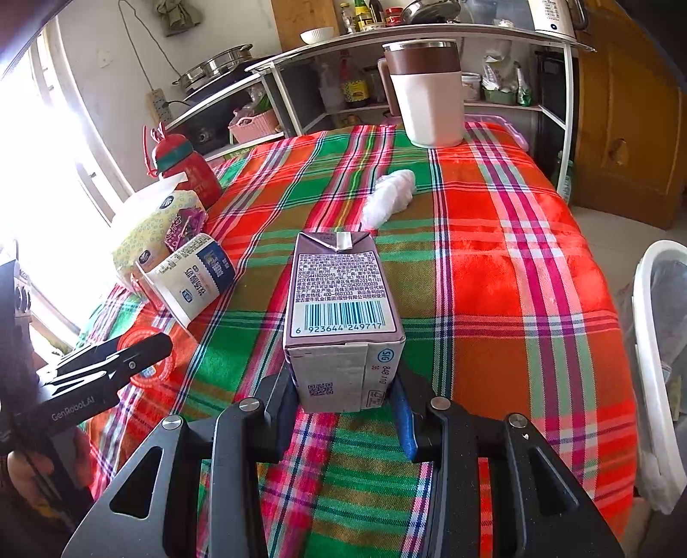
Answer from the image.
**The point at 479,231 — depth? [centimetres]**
~16.4 cm

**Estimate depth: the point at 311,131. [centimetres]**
~94.7 cm

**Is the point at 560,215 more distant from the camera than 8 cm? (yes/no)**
Yes

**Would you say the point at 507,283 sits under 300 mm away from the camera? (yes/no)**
Yes

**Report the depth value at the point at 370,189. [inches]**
~9.2 in

